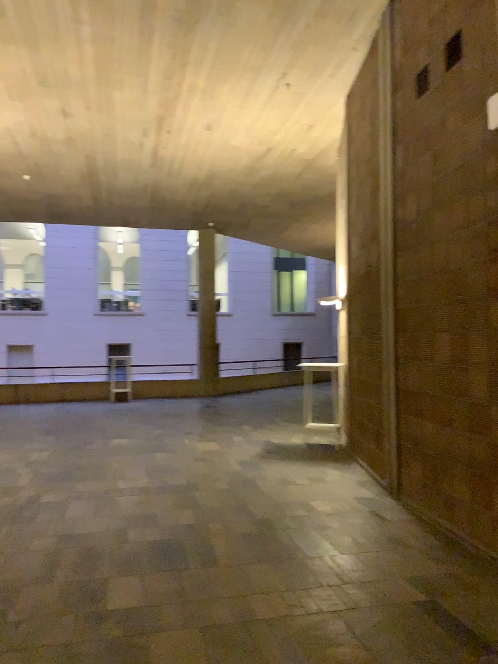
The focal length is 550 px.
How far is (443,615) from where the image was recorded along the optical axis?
2.97m

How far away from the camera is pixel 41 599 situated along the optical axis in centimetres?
318

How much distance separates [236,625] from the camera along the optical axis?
113 inches

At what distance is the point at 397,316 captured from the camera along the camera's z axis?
4871mm

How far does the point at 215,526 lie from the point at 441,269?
268 cm

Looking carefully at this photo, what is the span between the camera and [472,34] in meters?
3.93

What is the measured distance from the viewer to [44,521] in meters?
4.49

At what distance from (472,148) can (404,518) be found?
2945 millimetres

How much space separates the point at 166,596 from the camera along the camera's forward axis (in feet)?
10.5

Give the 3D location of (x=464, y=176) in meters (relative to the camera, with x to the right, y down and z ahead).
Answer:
(1.60, -1.10, 4.09)

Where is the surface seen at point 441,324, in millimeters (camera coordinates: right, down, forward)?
(1502, -4, 4297)

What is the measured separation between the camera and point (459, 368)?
4105mm

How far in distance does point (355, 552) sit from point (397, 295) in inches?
85.8

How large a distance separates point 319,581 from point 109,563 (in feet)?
4.55

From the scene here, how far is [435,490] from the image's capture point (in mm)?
4316

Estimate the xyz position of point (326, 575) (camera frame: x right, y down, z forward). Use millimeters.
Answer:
(494, 1571, 3455)
